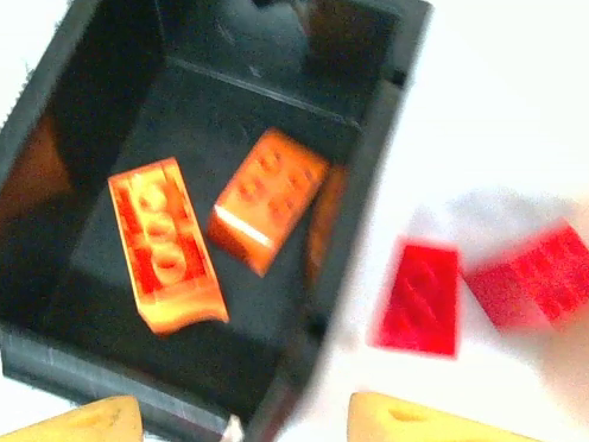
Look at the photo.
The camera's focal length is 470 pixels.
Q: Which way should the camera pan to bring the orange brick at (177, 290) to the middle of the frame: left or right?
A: left
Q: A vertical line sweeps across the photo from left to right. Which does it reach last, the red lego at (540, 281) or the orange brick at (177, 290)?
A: the red lego
